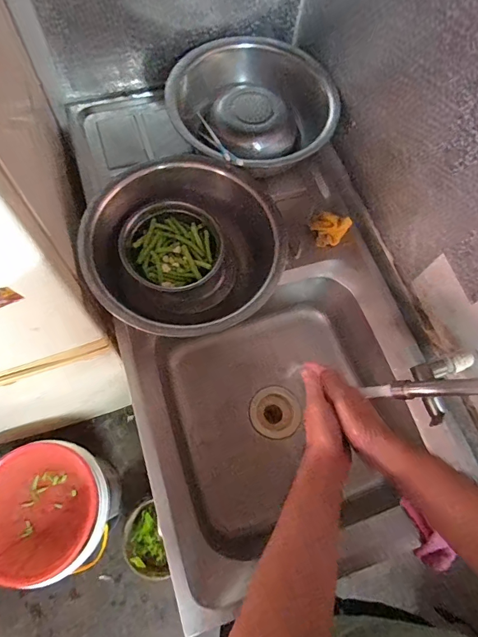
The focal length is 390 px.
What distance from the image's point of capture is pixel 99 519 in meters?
0.965

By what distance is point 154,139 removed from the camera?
0.867 metres

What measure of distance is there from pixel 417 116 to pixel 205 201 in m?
0.367

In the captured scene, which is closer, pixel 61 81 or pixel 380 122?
pixel 380 122

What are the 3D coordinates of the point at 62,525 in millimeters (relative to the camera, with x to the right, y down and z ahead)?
(-482, 563, 1038)

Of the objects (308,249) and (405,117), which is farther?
(308,249)

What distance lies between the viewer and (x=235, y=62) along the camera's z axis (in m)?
0.797

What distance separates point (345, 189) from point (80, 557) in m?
1.055

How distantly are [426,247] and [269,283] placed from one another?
277 millimetres

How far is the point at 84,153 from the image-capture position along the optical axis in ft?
2.694

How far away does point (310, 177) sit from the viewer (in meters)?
0.839

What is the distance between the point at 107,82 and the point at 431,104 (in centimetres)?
67.2

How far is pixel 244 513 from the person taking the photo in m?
0.786

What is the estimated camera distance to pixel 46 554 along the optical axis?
1003 mm

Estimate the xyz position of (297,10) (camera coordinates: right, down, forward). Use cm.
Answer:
(12.8, -67.6, 84.9)

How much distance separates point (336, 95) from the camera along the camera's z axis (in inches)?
31.04

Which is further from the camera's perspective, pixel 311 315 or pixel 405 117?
pixel 311 315

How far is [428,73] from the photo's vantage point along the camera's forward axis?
569 mm

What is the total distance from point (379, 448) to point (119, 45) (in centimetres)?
88.8

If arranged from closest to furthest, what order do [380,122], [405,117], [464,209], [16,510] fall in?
[464,209]
[405,117]
[380,122]
[16,510]

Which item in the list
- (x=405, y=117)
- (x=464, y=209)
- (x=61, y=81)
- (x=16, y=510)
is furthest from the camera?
(x=16, y=510)

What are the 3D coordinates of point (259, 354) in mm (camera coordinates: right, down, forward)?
(47, 83, 903)

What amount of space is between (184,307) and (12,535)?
806mm
